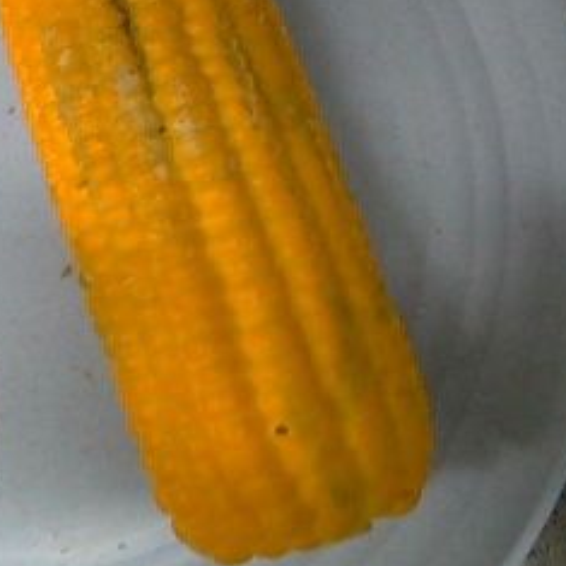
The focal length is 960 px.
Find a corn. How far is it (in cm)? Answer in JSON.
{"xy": [184, 119], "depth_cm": 14.5}
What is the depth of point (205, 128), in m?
0.145
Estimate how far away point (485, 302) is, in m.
0.184
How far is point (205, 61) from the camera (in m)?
0.150
